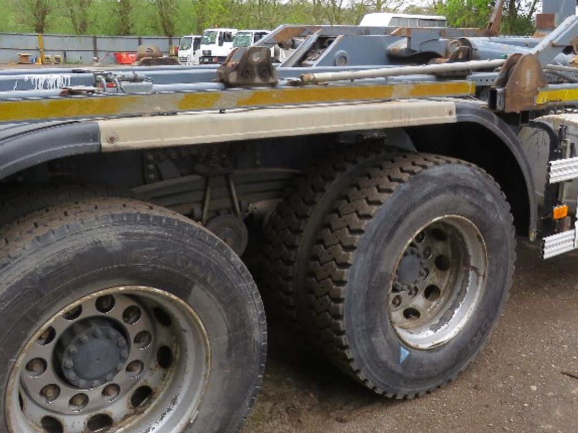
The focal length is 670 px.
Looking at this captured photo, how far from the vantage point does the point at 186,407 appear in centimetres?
240

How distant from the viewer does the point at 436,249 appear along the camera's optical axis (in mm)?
3169

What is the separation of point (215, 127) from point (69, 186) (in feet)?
1.73

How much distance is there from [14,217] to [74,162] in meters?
0.31

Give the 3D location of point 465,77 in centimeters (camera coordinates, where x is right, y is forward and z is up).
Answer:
(91, 336, 72)

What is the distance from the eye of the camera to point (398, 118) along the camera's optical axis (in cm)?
266

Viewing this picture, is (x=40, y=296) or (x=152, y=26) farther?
(x=152, y=26)

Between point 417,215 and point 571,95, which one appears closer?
point 417,215

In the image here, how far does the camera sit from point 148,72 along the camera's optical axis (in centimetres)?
323

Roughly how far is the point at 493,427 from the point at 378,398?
20.7 inches

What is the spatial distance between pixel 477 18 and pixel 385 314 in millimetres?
19637

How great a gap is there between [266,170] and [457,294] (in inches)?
44.2

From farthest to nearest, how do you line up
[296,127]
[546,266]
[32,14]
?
[32,14], [546,266], [296,127]

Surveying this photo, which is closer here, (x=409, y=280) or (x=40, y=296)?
(x=40, y=296)

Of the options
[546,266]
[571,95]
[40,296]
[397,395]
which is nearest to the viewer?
[40,296]

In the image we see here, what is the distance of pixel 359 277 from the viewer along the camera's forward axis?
270cm

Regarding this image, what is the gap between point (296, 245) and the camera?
2.84 metres

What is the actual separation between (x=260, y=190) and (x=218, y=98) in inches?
24.8

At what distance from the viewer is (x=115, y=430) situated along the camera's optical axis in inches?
92.4

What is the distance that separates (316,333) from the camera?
9.34 feet

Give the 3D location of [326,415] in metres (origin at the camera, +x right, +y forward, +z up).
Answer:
(0.17, 2.96, -0.87)

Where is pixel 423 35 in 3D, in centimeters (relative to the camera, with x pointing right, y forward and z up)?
(90, 436, 122)

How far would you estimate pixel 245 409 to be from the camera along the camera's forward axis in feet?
8.14
